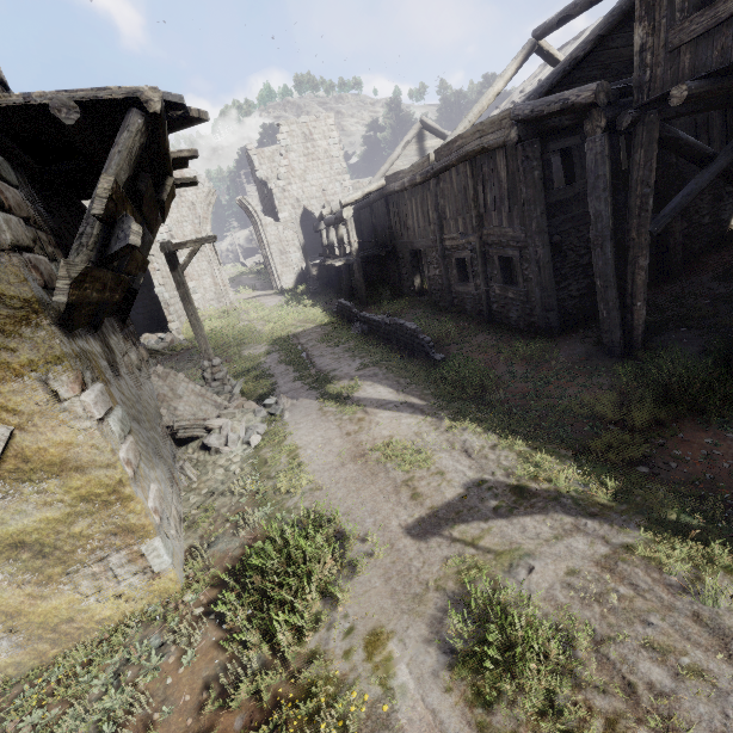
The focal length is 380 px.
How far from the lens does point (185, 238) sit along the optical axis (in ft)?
84.9

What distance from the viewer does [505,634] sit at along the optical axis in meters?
3.79

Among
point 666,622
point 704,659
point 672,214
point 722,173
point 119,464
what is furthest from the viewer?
point 722,173

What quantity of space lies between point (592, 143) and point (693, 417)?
5762mm

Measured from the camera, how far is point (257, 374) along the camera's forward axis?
1289cm

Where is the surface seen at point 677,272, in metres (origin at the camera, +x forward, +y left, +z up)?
(11.72, -9.52, 2.87)

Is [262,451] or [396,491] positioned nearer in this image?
[396,491]

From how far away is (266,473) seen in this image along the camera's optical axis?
751 centimetres

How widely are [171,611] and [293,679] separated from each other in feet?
7.23

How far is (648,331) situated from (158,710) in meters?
11.7

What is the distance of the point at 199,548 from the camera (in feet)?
19.7

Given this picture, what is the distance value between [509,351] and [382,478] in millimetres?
5463

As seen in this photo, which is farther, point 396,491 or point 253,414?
point 253,414

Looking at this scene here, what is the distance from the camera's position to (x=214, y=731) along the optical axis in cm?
364

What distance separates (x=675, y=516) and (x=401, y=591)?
3436 millimetres

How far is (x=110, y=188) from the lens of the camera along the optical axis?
4.15 metres

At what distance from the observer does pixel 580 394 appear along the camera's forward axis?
7.75 m

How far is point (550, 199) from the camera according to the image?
1019cm

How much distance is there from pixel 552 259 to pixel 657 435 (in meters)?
6.15

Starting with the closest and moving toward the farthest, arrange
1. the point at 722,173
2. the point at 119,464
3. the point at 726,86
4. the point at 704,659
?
the point at 704,659 → the point at 119,464 → the point at 726,86 → the point at 722,173

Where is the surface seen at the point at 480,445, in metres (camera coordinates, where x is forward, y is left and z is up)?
(6.69, -1.99, -1.39)

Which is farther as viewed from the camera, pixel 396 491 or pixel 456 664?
pixel 396 491

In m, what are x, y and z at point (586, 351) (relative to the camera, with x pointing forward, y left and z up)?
(9.45, -5.44, 0.37)
